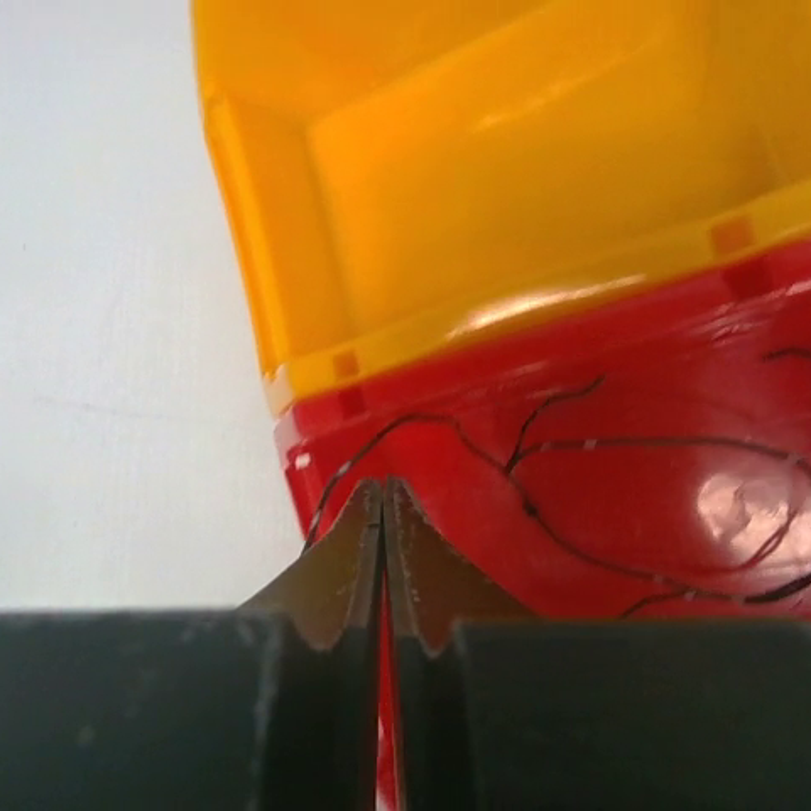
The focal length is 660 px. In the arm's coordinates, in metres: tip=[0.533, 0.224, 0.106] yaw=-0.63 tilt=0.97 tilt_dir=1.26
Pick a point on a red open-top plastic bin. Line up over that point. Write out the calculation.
Red open-top plastic bin: pixel (590, 347)
Going straight down, the gripper lands at: (489, 468)
Gap right in the image ≈ 0.043 m
Gap up in the image ≈ 0.033 m
Image right, in the arm's axes = (cos(yaw), sin(yaw)) = (cos(-0.63), sin(-0.63)) = (0.808, -0.589)
Image up, in the arm's axes = (-sin(yaw), cos(yaw)) = (0.589, 0.808)
Move = gap right × image right + gap up × image up = 0.043 × (0.808, -0.589) + 0.033 × (0.589, 0.808) = (0.054, 0.001) m
Target = tip + move = (0.533, 0.224) + (0.054, 0.001) = (0.587, 0.225) m
Distance to move = √(0.054² + 0.001²) = 0.054 m
Lined up before moving (within 0.02 m)? 0.054 ≥ 0.02, so no
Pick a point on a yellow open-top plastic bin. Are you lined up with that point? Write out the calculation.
Yellow open-top plastic bin: pixel (522, 169)
Going straight down, the gripper lands at: (489, 468)
Gap right in the image ≈ 0.012 m
Gap up in the image ≈ 0.100 m
Image right, in the arm's axes = (cos(yaw), sin(yaw)) = (cos(-0.63), sin(-0.63)) = (0.808, -0.589)
Image up, in the arm's axes = (-sin(yaw), cos(yaw)) = (0.589, 0.808)
Move = gap right × image right + gap up × image up = 0.012 × (0.808, -0.589) + 0.100 × (0.589, 0.808) = (0.069, 0.074) m
Target = tip + move = (0.533, 0.224) + (0.069, 0.074) = (0.602, 0.298) m
Distance to move = √(0.069² + 0.074²) = 0.101 m
Lined up (within 0.02 m)? 0.101 ≥ 0.02, so no
